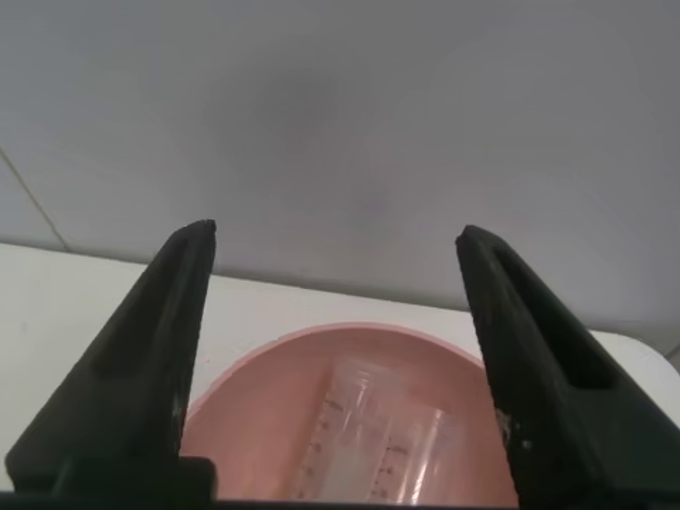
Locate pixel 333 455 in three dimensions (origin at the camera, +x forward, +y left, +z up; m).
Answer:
(0.215, 0.003, -0.094)

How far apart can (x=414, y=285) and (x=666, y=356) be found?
16.3 centimetres

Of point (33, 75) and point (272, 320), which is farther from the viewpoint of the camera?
point (272, 320)

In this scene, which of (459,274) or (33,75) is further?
(459,274)

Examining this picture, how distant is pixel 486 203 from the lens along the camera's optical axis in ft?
0.73

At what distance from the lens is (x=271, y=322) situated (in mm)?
276

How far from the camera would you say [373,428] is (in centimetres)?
21.6

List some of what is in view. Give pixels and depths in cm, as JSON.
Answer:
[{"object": "bowl", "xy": [258, 411], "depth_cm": 19.2}]

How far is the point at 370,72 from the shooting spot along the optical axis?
0.588 ft

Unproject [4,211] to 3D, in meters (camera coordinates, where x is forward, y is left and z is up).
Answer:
(0.285, 0.223, 0.029)

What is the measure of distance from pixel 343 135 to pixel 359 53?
3.8 centimetres

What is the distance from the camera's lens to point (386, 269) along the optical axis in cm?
27.3

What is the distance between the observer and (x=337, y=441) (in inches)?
8.51

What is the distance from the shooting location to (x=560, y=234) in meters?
0.23

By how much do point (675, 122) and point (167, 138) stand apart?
210 millimetres

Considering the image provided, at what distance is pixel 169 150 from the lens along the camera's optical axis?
0.22 metres

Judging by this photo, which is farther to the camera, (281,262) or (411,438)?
(281,262)

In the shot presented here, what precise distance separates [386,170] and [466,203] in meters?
0.04
